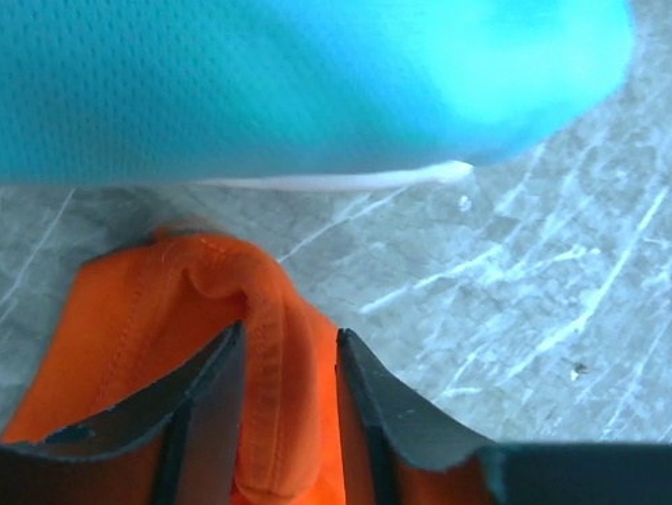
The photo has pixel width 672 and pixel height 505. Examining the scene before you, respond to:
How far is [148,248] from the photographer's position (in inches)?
6.31

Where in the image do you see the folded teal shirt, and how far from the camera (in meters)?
(218, 55), 0.070 meters

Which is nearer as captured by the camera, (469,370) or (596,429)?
(469,370)

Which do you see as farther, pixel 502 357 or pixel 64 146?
pixel 502 357

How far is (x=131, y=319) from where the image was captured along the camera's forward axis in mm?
160

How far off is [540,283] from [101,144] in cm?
26.6

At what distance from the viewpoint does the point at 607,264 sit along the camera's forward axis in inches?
12.79

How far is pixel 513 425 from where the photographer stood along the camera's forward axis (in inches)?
12.88

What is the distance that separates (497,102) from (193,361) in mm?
79

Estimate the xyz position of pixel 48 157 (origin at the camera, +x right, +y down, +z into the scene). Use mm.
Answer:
(-39, -13, 70)

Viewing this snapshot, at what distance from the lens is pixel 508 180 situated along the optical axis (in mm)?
251

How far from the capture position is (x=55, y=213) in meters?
0.148

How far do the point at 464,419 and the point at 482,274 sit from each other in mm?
89

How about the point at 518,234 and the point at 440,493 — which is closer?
the point at 440,493

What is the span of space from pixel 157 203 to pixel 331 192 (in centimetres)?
6.4

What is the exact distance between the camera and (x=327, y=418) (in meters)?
0.205

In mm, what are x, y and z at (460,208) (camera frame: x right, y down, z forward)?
(55, -19, 239)

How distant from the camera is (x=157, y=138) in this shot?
0.074m
